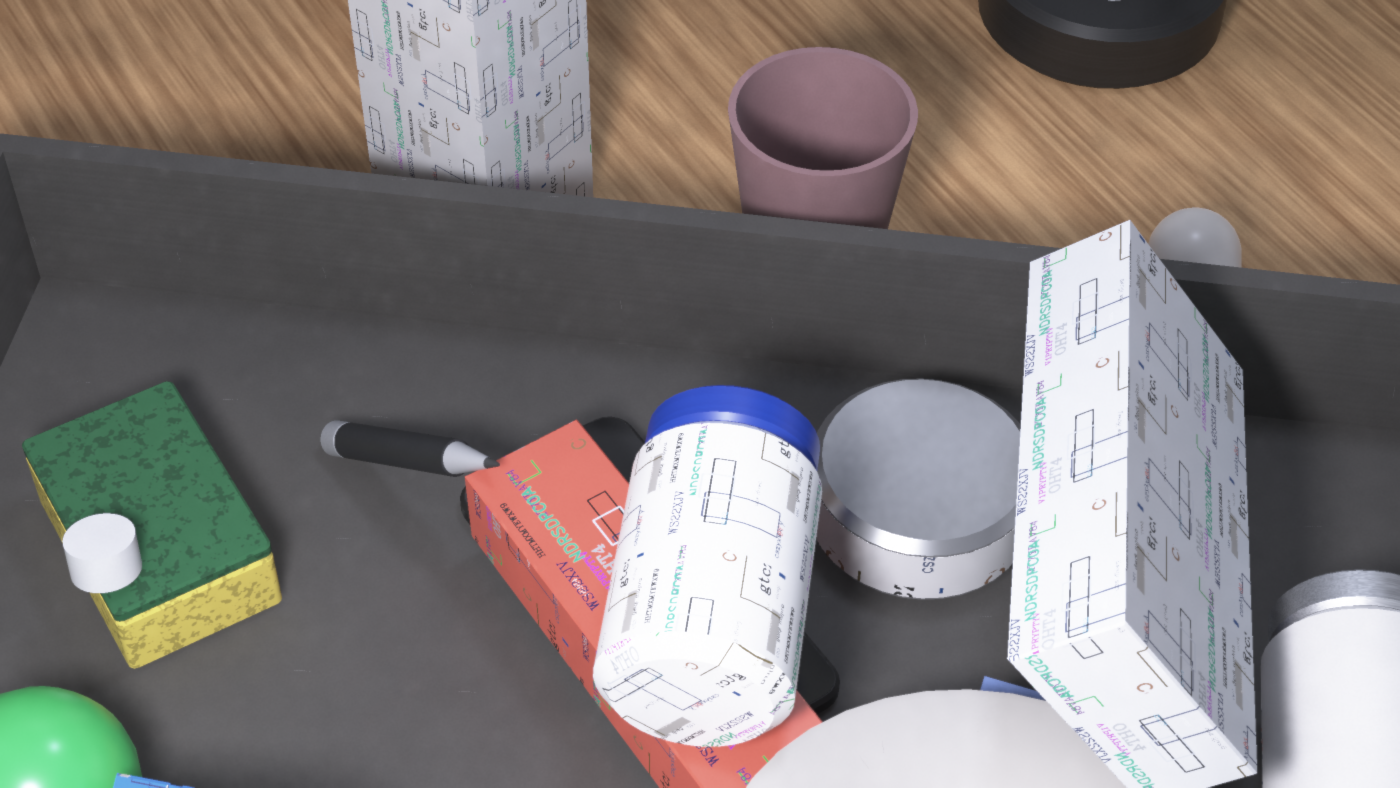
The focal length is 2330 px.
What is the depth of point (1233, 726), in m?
0.717
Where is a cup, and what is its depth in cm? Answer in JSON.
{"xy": [821, 132], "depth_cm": 95.7}
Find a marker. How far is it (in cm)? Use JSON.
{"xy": [403, 449], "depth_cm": 86.0}
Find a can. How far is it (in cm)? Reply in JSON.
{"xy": [919, 488], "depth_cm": 85.5}
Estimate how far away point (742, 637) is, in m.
0.722
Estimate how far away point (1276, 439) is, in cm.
91.7
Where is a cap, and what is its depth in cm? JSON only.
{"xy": [102, 553], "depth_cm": 80.6}
